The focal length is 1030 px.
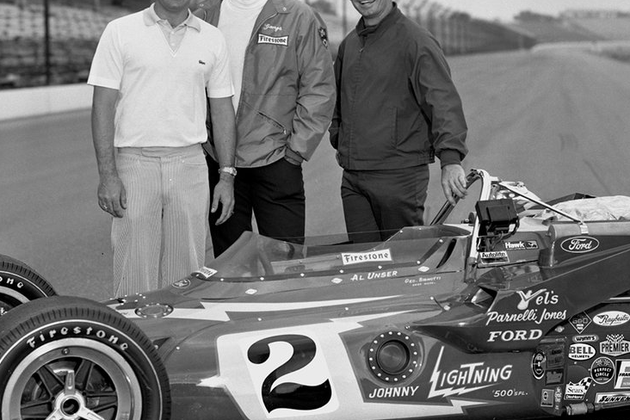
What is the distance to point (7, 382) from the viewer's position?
3.24 meters

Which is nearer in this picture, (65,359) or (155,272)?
(65,359)

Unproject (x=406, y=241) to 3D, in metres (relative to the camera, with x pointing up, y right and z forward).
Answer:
(-0.13, 0.39, 4.33)

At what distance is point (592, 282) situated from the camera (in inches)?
153

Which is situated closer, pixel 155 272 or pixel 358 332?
pixel 358 332

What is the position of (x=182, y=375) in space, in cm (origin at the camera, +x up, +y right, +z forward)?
(-58, -46, 360)

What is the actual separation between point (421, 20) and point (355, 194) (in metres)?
40.5

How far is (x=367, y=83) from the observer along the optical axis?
510 centimetres

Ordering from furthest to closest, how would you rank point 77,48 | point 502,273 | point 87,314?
1. point 77,48
2. point 502,273
3. point 87,314

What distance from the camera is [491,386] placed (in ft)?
12.4

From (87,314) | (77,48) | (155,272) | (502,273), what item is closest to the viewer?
(87,314)

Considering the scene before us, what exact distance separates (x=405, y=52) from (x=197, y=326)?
74.8 inches

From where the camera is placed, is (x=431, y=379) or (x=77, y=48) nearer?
(x=431, y=379)

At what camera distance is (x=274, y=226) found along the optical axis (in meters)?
5.24

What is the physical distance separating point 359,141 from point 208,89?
32.2 inches

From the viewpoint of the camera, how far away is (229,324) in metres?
3.76

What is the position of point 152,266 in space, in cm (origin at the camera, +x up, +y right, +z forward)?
(-26, -76, 482)

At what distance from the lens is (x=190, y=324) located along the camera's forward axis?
12.6 ft

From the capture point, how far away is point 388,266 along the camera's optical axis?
4.23 meters

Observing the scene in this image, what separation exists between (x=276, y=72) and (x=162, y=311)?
5.16 feet

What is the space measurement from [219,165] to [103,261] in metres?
3.42

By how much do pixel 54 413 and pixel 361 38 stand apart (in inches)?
101

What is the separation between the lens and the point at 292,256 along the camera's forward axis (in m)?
4.34
